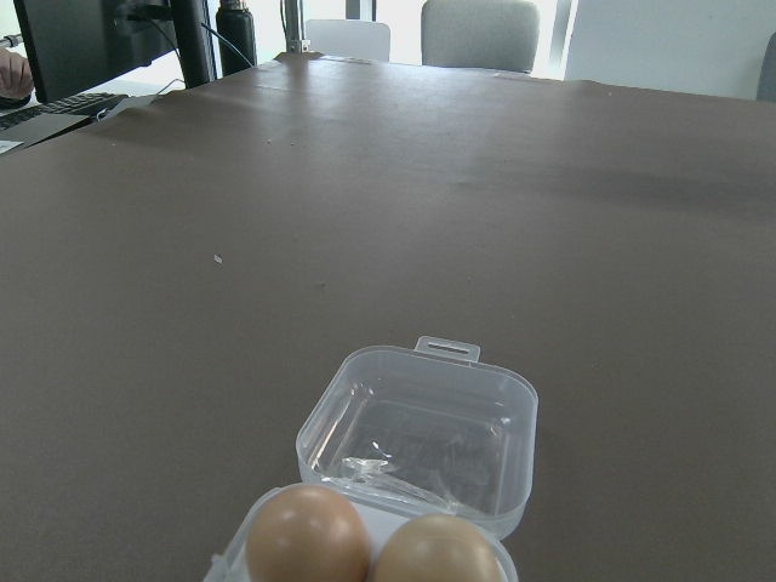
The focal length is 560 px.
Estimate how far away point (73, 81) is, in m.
0.75
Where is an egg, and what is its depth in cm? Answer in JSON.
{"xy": [308, 536], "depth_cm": 17.8}
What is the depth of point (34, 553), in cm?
23.2
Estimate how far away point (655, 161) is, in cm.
65.2
